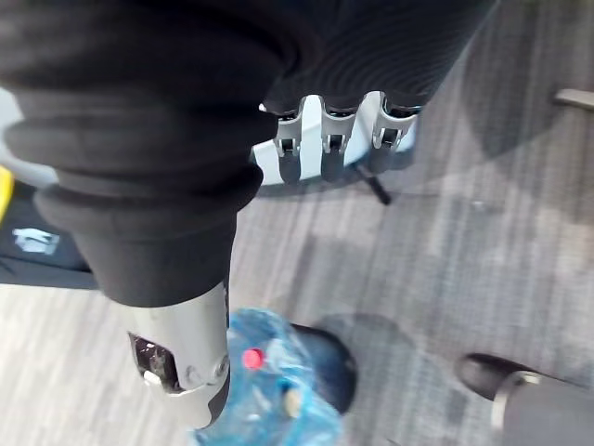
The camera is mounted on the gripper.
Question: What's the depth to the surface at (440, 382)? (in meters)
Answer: roughly 0.496 m

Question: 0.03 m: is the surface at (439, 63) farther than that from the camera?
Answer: yes

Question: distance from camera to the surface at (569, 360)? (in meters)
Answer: roughly 0.418 m

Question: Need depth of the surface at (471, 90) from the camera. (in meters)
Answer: roughly 0.609 m

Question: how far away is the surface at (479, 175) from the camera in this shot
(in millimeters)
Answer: roughly 558 mm

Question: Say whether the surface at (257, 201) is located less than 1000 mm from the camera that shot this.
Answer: yes

